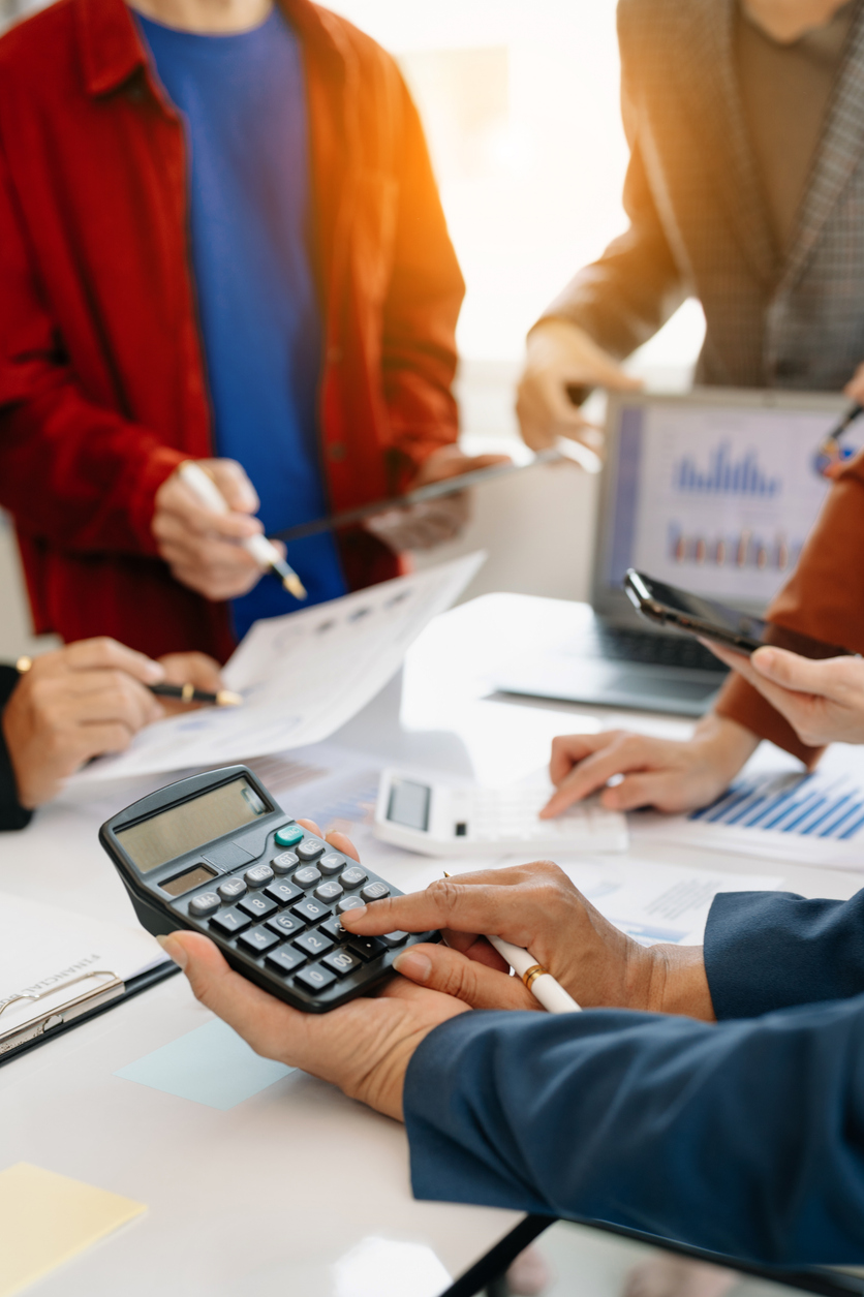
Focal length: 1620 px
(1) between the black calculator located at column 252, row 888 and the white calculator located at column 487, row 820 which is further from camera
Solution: white calculator
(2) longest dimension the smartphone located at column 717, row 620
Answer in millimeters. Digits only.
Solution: 126
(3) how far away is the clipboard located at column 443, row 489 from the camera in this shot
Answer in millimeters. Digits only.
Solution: 1198
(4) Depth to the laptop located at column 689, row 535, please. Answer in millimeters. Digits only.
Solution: 1366
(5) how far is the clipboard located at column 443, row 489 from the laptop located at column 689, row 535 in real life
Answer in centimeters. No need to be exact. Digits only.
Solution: 27
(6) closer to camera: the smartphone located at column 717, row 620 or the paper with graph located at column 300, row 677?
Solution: smartphone
